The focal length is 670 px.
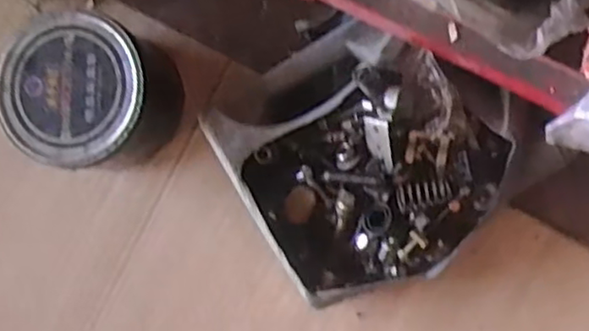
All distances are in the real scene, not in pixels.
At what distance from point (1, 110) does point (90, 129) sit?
0.09m

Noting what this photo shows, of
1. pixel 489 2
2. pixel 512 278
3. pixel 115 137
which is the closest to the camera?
pixel 489 2

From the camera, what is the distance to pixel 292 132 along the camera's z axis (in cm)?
65.9

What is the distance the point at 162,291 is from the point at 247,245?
0.12m

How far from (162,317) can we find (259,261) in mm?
137

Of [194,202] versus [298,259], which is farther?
[194,202]

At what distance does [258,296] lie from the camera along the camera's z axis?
2.366ft

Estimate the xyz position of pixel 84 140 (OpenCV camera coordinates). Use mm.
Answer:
(-195, -23, 617)

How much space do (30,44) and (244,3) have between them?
0.23 m

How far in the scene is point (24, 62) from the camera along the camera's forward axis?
622mm

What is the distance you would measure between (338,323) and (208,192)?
0.20m

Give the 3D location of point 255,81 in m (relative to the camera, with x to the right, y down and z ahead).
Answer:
(-0.040, -0.088, 0.700)

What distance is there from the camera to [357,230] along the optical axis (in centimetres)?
63.8

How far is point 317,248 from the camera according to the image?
2.160 ft

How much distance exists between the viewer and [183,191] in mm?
731

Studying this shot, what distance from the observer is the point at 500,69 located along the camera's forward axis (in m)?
0.58

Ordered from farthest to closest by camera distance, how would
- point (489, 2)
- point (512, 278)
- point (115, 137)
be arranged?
point (512, 278), point (115, 137), point (489, 2)

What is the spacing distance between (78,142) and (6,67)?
95 mm

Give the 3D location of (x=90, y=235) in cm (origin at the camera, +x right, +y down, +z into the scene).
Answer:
(-22.8, 7.8, 74.6)

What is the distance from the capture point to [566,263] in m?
0.68

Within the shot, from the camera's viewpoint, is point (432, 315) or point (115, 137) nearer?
point (115, 137)

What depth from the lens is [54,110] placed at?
0.63 metres

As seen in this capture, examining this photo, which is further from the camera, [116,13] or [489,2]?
[116,13]
